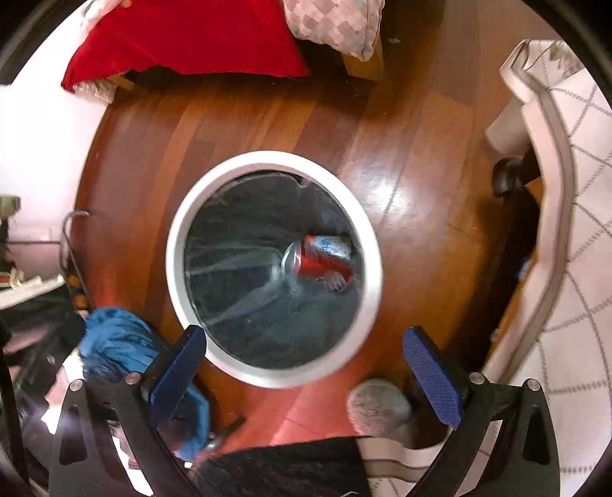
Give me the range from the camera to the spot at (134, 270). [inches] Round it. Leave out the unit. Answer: 28
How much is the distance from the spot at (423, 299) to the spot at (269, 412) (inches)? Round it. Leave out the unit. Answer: 19
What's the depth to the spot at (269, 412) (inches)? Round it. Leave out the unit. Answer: 21
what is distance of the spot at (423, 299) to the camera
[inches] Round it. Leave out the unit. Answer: 17
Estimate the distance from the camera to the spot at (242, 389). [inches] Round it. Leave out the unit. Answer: 22
